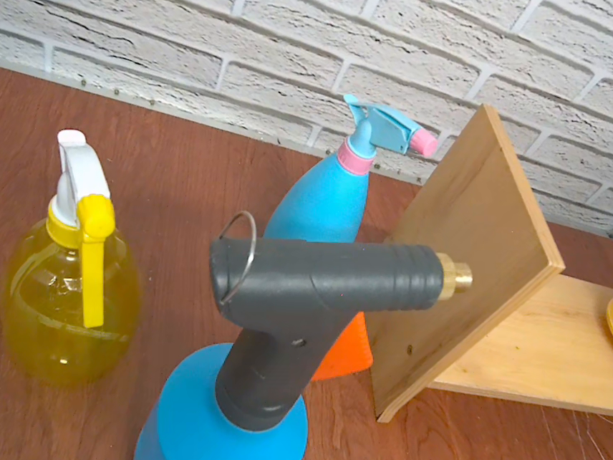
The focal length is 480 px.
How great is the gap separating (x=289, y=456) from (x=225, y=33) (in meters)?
0.426

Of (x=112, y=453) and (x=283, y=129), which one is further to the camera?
(x=283, y=129)

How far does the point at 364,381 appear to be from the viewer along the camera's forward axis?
44.9 cm

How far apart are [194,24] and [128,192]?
0.190 m

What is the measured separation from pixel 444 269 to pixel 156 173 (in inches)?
14.96

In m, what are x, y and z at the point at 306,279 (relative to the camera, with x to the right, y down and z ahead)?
(0.000, 0.017, 0.174)

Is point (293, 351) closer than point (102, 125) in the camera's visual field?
Yes

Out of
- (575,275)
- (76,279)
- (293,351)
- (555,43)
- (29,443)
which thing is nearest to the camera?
(293,351)

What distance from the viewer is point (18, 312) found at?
310 millimetres

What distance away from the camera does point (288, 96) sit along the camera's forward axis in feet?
1.968

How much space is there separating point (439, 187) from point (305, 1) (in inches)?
9.97

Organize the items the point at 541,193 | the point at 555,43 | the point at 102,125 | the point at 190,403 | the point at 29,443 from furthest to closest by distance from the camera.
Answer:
the point at 541,193 → the point at 555,43 → the point at 102,125 → the point at 29,443 → the point at 190,403

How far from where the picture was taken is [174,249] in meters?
0.458

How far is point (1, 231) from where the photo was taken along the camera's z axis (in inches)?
16.07

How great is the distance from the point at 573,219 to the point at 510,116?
0.872 ft

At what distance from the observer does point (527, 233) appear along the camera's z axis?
298 millimetres

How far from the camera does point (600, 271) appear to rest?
2.362ft

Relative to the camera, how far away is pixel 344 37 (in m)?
0.552

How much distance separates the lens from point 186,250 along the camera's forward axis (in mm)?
461

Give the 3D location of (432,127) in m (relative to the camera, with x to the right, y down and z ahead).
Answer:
(0.171, -0.128, 0.647)

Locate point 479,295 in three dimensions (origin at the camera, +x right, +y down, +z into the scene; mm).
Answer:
(120, 43, 329)

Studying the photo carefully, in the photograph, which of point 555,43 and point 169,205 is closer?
point 169,205

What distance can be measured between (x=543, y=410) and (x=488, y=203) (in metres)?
0.286
